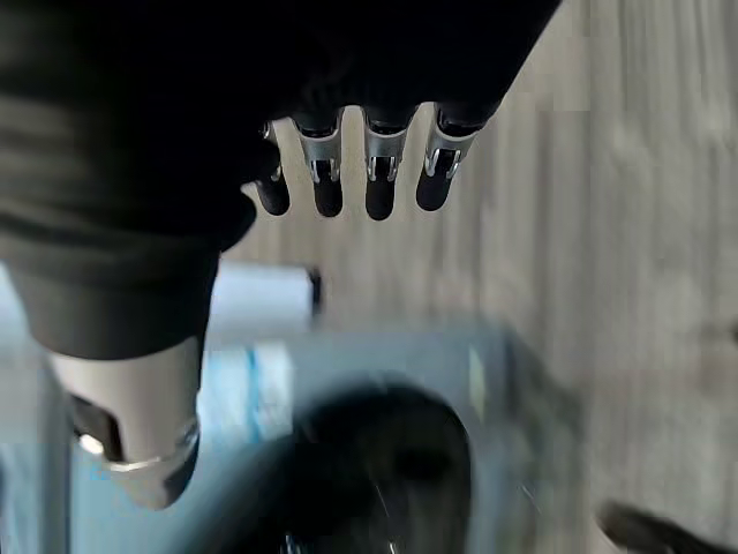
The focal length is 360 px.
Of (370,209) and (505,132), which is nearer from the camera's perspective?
(370,209)

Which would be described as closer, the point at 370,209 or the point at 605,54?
the point at 370,209

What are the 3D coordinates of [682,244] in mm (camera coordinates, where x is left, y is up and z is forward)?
(-490, 74, 532)

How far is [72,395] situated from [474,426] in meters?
0.57

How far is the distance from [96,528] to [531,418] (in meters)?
0.67

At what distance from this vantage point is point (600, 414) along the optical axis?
59.6 centimetres

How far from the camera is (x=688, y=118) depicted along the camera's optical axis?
1.723 feet

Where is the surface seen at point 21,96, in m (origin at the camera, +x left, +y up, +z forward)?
(0.035, 0.021, 0.038)

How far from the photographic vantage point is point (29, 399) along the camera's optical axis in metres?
0.20

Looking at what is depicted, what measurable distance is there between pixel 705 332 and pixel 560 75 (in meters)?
0.48

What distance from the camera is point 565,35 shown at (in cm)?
63.1

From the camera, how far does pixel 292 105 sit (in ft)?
0.19

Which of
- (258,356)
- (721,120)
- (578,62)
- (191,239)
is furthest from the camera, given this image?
(578,62)

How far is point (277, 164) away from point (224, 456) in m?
0.26

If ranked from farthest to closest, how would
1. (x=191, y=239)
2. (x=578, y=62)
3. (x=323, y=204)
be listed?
1. (x=578, y=62)
2. (x=323, y=204)
3. (x=191, y=239)

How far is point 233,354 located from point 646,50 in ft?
2.47

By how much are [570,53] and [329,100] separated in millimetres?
773

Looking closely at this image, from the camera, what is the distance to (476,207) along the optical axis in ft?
2.43

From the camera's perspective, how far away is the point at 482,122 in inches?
4.69

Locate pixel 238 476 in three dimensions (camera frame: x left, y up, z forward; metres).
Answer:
(0.083, -0.136, 0.272)

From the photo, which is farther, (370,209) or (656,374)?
(656,374)

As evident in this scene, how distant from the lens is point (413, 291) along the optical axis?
80.8cm

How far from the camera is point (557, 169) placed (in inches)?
25.23
